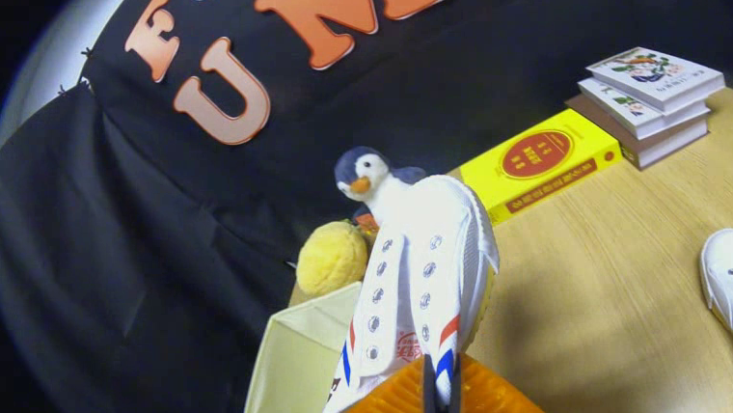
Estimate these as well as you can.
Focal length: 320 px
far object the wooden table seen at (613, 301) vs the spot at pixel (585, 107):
The spot at pixel (585, 107)
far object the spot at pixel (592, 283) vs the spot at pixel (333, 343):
The spot at pixel (333, 343)
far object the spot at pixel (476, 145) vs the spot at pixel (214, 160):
The spot at pixel (214, 160)
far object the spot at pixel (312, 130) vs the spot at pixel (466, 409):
The spot at pixel (312, 130)
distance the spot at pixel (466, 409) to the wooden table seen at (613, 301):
11 inches
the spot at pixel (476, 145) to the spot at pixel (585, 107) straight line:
13 inches
